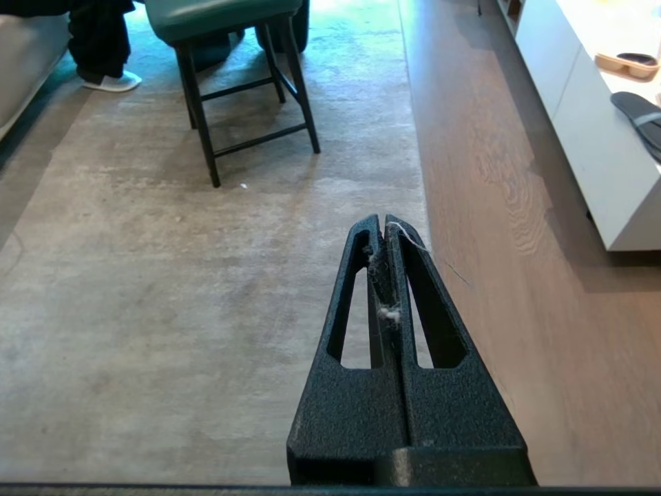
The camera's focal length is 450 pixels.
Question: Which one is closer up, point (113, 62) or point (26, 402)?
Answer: point (26, 402)

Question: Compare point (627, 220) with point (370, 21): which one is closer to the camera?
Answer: point (627, 220)

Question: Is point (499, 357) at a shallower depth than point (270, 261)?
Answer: yes

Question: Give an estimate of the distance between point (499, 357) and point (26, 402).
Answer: 127 centimeters

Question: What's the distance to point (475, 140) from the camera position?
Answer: 171 centimeters

